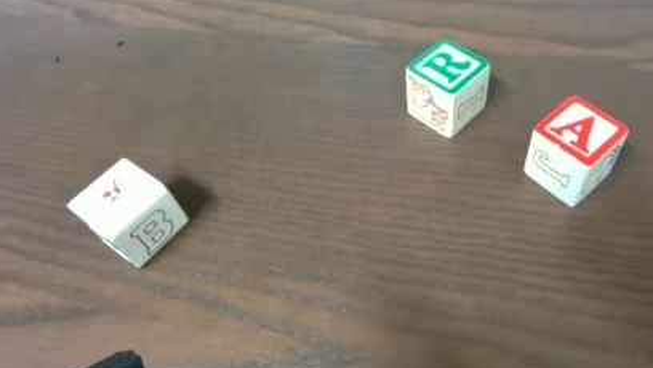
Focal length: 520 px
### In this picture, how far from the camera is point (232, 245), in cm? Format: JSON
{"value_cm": 23.9}

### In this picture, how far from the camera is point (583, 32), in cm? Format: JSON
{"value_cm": 28.5}

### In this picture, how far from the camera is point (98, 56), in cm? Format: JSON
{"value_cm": 33.4}

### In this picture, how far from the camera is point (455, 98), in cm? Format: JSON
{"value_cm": 23.3}

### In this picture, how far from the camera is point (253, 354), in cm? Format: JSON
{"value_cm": 20.8}

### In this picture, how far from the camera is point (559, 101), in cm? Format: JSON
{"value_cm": 25.8}

